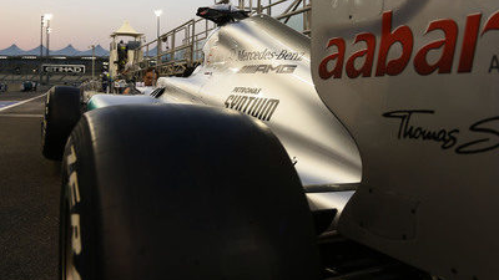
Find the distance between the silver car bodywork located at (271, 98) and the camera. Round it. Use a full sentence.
From the lens, the silver car bodywork located at (271, 98) is about 3.0 m away.
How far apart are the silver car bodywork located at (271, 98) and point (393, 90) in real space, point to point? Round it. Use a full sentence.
The Euclidean distance from the silver car bodywork located at (271, 98) to point (393, 90) measures 0.9 m.
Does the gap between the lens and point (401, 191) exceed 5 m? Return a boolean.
False
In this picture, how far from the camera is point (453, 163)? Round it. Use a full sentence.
The camera sees point (453, 163) at a depth of 2.2 m.
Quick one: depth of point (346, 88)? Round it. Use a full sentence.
Looking through the camera, point (346, 88) is about 2.4 m away.
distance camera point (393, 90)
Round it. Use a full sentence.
By my estimate, point (393, 90) is 2.3 m from the camera.
